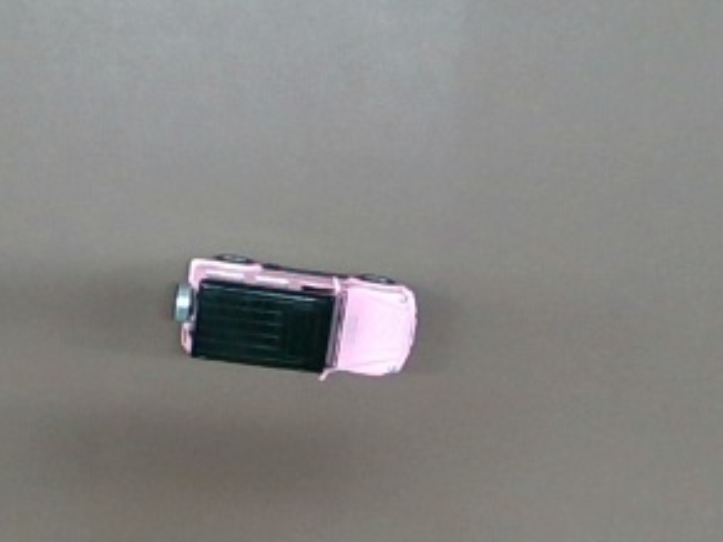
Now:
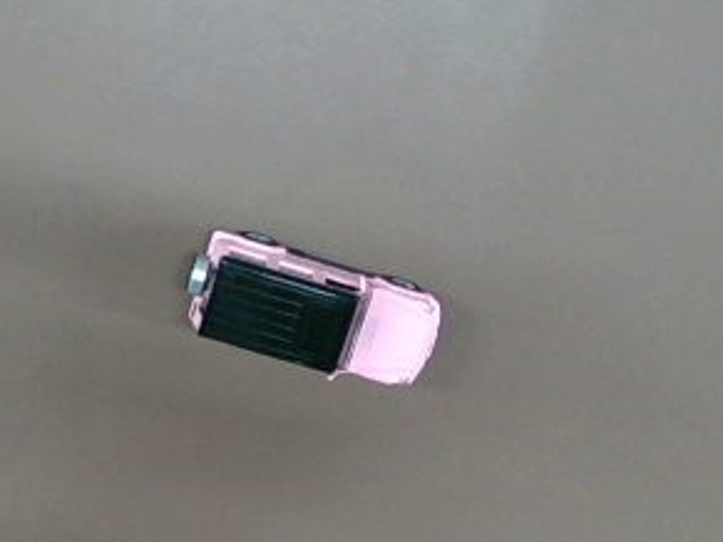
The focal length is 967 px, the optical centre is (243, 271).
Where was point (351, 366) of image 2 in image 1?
[339, 364]
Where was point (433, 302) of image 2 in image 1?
[406, 291]
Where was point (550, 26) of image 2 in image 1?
[469, 20]
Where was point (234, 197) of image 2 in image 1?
[205, 227]
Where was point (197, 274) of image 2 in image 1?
[181, 302]
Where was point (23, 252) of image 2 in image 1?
[17, 309]
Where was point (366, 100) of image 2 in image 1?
[312, 116]
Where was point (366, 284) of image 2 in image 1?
[340, 285]
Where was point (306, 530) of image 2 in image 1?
[326, 530]
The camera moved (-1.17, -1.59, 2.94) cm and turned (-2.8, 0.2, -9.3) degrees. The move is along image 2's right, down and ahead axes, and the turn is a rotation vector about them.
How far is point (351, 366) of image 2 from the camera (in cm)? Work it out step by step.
In image 1: (339, 364)
Lens distortion: small
With the camera's turn undone = (339, 364) rotated by (2.8, -0.2, 9.3) degrees = (323, 331)
Disparity in y = 331 - 366 = -35 px
Pixels from centre = 331 - 271 = 60 px
Depth = (focal length · move down - pixels from centre · move ahead) / disparity = (967 · (-1.59) - 60 · 2.94) / (-35) = (-1537.53 - 176.4) / (-35) = -1713.93 / (-35) = 49.0 cm
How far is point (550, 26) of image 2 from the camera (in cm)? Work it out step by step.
In image 1: (469, 20)
Lens distortion: small
With the camera's turn undone = (469, 20) rotated by (2.8, -0.2, 9.3) degrees = (510, 10)
Disparity in x = 510 - 550 = -40 px
Pixels from centre = 510 - 243 = 267 px
Depth = (focal length · move right - pixels from centre · move ahead) / disparity = (967 · (-1.17) - 267 · 2.94) / (-40) = (-1131.39 - 784.98) / (-40) = -1916.37 / (-40) = 47.9 cm
